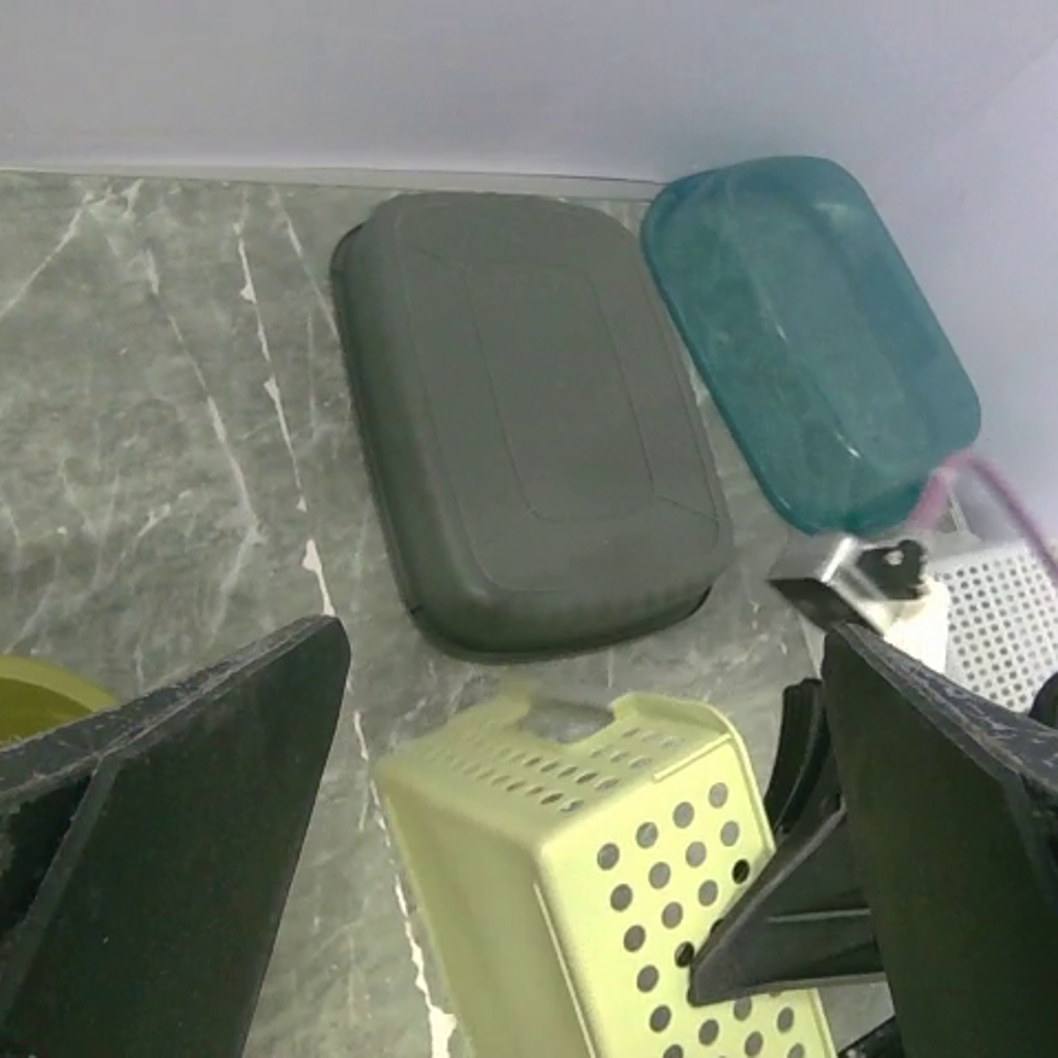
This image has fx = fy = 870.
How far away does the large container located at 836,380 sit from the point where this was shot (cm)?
73.6 cm, roughly.

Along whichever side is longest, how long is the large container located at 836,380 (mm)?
That's around 343 mm.

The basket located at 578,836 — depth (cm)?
Depth: 27.9 cm.

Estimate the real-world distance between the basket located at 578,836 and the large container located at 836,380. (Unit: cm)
Approximately 54.9 cm.

